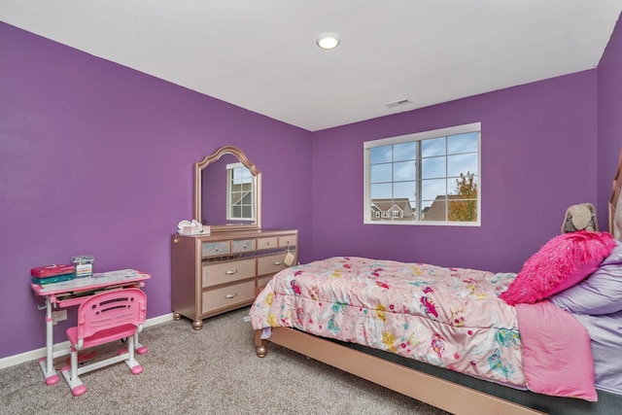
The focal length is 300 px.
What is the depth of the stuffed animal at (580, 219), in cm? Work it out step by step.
Opposite edges: (561, 227), (598, 227)
Physical size ~ 28.6 cm
Size in the image = 598 - 561 = 37 px
Depth = focal length * physical size / size in the image = 300 * 28.6 / 37 = 231.9 cm
